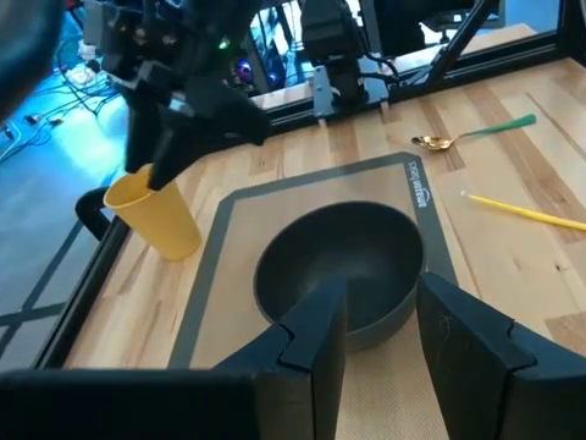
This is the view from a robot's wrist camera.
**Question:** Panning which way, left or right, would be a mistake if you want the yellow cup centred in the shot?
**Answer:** Right.

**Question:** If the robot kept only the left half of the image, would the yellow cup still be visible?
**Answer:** Yes.

